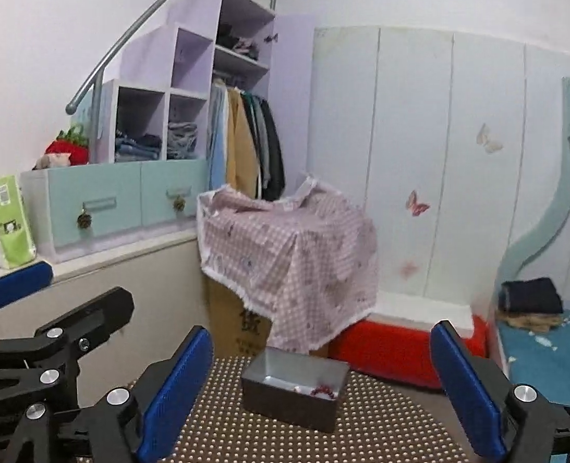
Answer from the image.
[INFO] point column 316, row 170 or point column 450, row 107 farther away: Point column 316, row 170.
[INFO] range point column 262, row 69 to point column 229, row 129: 0.59 meters.
[INFO] point column 229, row 129 observed depth: 1.41 meters.
[INFO] range delta point column 262, row 69 minus point column 523, row 214: 0.42 meters.
[INFO] distance from camera to point column 411, row 25: 1.42 meters.
[INFO] point column 399, row 129 camera depth: 1.56 meters.
